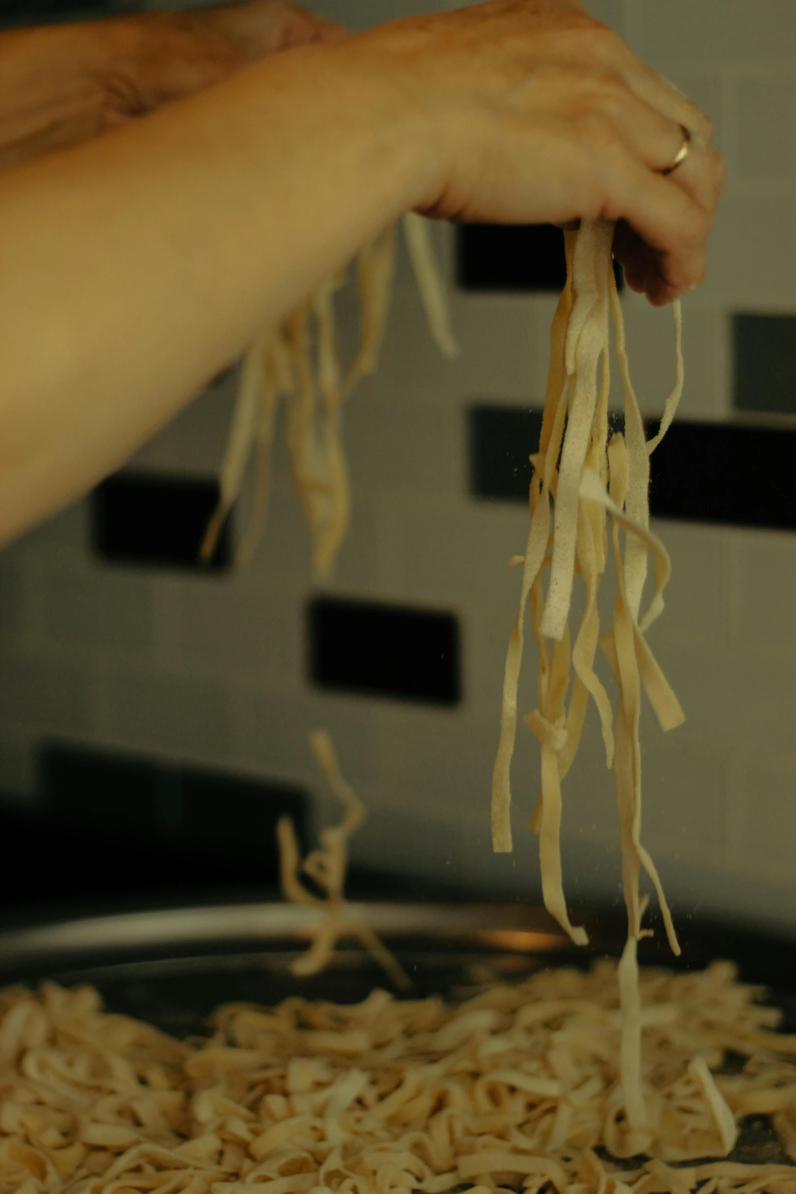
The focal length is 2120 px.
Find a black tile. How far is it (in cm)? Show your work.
Location: (154, 824)
Opposite edges: (37, 817), (305, 831)
Size in the image = √((305 − 37)² + (831 − 817)²) = 268 px
Actual size ≈ 20.0 cm
Depth = focal length × actual size / size in the image = 2120 × 20.0 / 268 = 158.2 cm
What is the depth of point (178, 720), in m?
1.584
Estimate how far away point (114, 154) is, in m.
0.708
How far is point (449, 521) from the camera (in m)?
1.366
